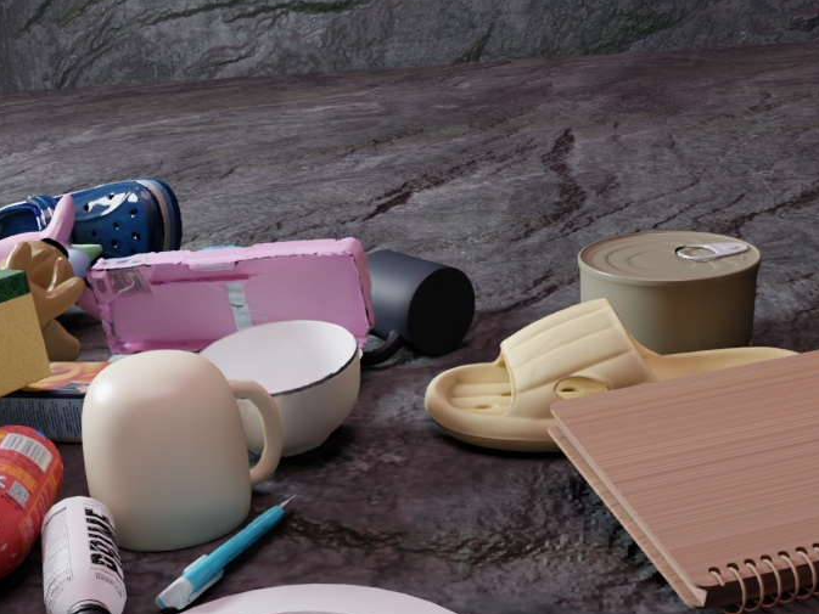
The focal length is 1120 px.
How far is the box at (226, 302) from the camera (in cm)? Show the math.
Opposite edges: (81, 303), (370, 292)
Actual size parallel to the image plane ~ 22.0 cm
Apparent size = sqrt((370 - 81)**2 + (303 - 292)**2) = 289 px
Depth = focal length * actual size / apparent size = 1120 * 22.0 / 289 = 85.3 cm
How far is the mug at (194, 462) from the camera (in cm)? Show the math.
Opposite edges: (81, 442), (283, 442)
Actual size parallel to the image plane ~ 12.0 cm
Apparent size = 283 - 81 = 202 px
Depth = focal length * actual size / apparent size = 1120 * 12.0 / 202 = 66.5 cm
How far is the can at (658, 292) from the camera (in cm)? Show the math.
Opposite edges: (579, 292), (756, 292)
Actual size parallel to the image plane ~ 13.3 cm
Apparent size = 756 - 579 = 177 px
Depth = focal length * actual size / apparent size = 1120 * 13.3 / 177 = 84.2 cm
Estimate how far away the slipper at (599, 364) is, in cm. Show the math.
Opposite edges: (424, 403), (794, 352)
Actual size parallel to the image plane ~ 24.3 cm
Apparent size = sqrt((794 - 424)**2 + (403 - 352)**2) = 373 px
Depth = focal length * actual size / apparent size = 1120 * 24.3 / 373 = 73.0 cm
